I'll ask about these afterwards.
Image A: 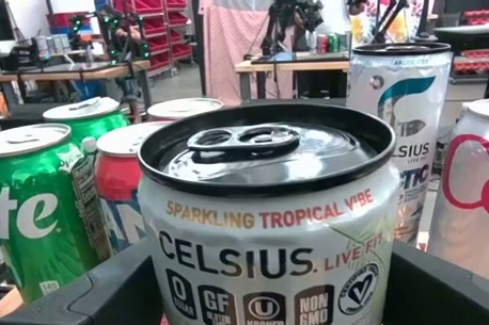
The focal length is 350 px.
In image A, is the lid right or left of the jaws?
left
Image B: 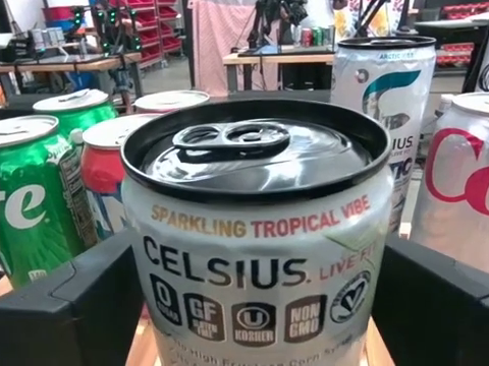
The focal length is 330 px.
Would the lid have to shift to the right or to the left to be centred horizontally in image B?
right
